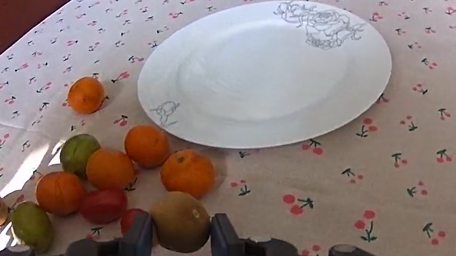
Toward the mandarin @ (110, 169), the cherry tomato @ (101, 207) needs a camera-frame move of 0.4 cm right, 2.2 cm up and 1.3 cm forward.
Left/right direction to push the large orange @ (188, 171) to the cherry tomato @ (101, 207): left.
Horizontal move in the image needed to bring the white plate @ (269, 72) to the large orange @ (188, 171): left.
Looking at the image, the large orange @ (188, 171) is positioned relative to the white plate @ (269, 72) in this vertical direction: down.
